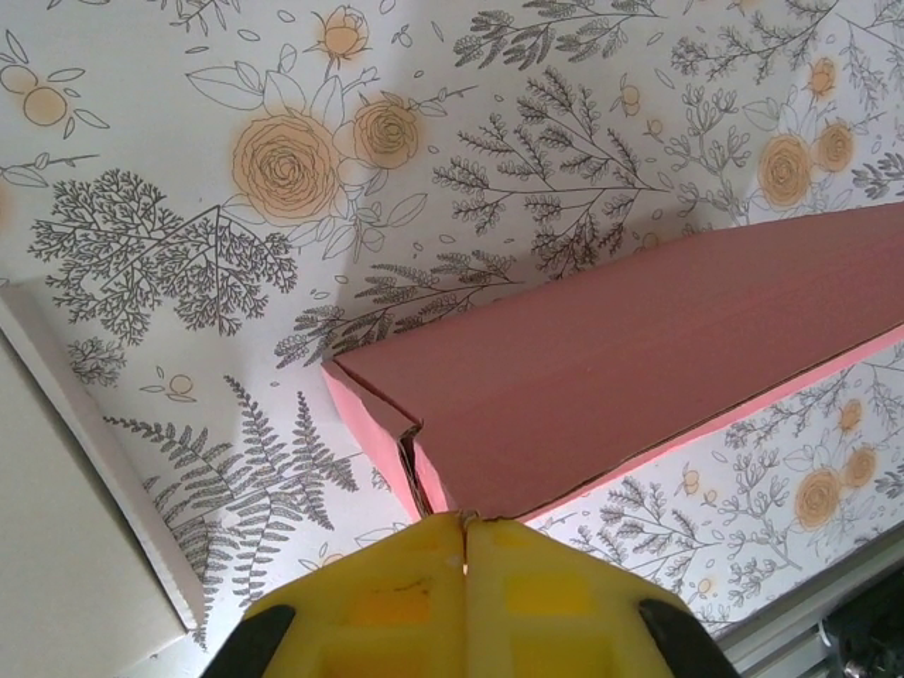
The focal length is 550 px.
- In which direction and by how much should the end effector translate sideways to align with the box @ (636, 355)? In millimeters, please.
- 43 mm to the right
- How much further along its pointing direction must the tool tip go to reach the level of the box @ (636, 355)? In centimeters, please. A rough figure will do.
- 5 cm
